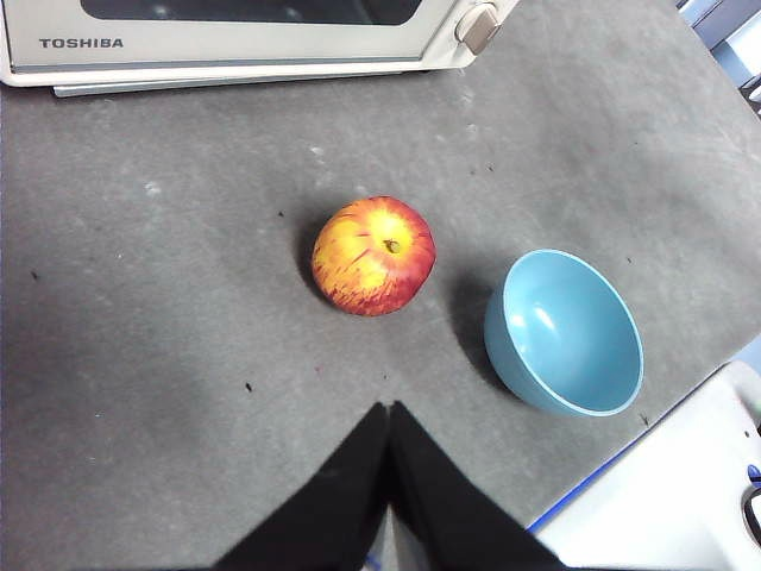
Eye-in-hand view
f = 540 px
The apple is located 20 cm from the end effector's fingertips.
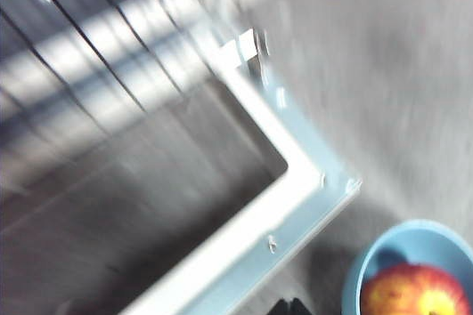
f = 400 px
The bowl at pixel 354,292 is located 16 cm from the end effector's fingertips.
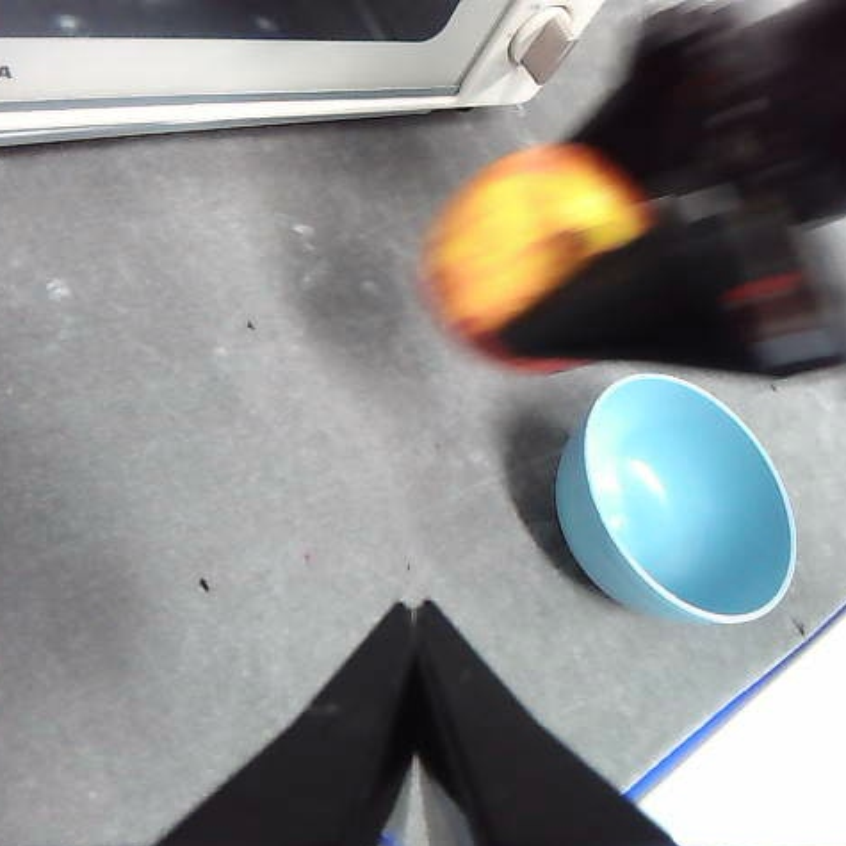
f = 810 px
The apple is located 14 cm from the end effector's fingertips.
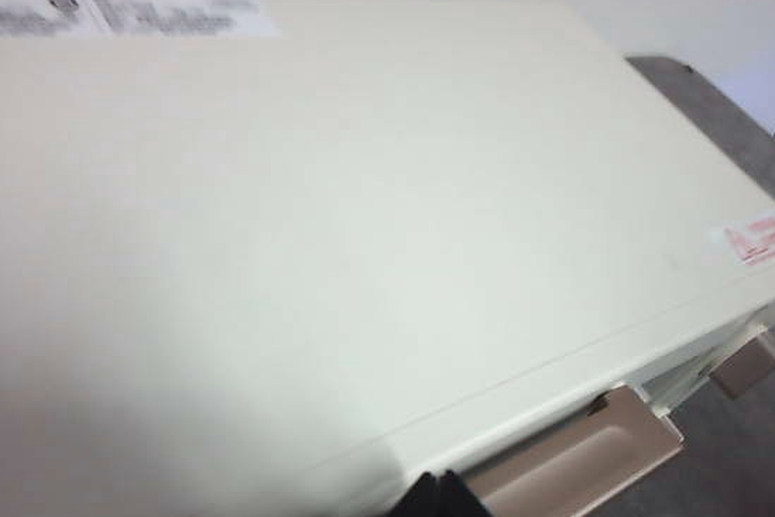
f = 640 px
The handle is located 8 cm from the end effector's fingertips.
